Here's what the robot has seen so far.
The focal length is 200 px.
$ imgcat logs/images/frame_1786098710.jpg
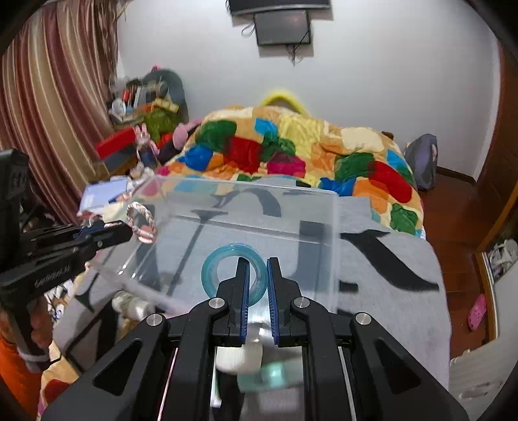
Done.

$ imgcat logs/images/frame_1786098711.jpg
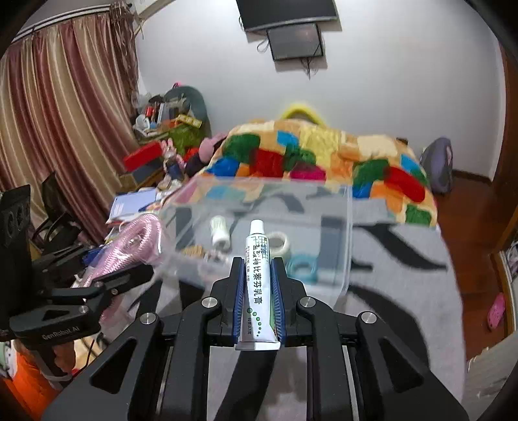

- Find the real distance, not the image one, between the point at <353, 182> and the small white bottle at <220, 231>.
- 57.7 centimetres
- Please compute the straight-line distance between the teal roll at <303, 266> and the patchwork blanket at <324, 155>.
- 65.4 centimetres
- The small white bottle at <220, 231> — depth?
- 28.3 centimetres
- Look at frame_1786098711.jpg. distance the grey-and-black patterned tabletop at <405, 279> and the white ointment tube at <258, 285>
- 21.3 centimetres
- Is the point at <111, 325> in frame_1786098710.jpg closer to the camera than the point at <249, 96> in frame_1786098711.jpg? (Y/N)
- Y
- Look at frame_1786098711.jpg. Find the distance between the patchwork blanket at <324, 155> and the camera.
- 76.7 centimetres
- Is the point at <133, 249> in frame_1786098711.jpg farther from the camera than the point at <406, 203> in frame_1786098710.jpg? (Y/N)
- N
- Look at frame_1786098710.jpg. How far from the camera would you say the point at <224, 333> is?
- 6.5 centimetres
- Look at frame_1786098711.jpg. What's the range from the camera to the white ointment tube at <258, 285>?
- 10.0 centimetres
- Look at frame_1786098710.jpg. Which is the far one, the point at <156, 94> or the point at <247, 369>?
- The point at <156, 94>
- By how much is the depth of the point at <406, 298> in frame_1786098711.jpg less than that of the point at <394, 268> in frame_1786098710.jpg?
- 3.2 centimetres
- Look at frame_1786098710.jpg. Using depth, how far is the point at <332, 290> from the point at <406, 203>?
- 51.0 centimetres
